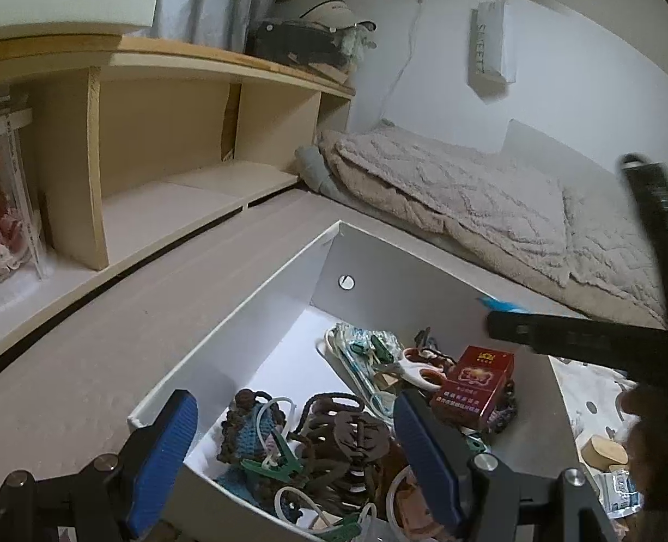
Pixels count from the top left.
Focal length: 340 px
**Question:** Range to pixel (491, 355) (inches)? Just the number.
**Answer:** 12.2

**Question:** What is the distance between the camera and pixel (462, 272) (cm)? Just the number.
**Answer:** 71.6

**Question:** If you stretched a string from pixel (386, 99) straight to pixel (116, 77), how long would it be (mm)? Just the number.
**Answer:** 918

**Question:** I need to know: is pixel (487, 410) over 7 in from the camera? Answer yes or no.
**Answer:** yes

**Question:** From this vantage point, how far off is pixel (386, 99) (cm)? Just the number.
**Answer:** 108.3

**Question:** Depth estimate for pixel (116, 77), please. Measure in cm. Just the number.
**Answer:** 39.0

